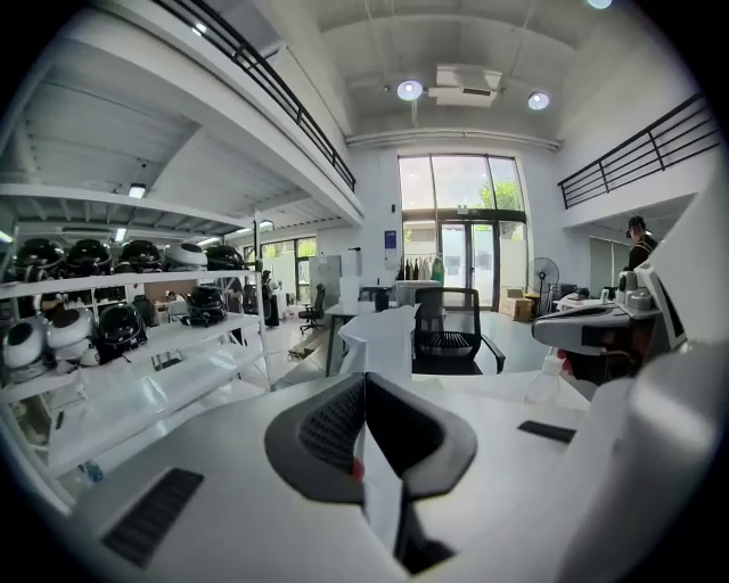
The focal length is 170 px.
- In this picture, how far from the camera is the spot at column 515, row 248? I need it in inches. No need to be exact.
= 193
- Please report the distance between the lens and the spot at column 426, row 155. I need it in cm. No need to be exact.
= 525
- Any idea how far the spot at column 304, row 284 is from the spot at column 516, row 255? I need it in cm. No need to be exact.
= 806
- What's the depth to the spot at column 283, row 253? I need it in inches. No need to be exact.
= 266
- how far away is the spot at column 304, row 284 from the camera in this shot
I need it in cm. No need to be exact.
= 674
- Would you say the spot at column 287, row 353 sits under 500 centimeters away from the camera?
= Yes
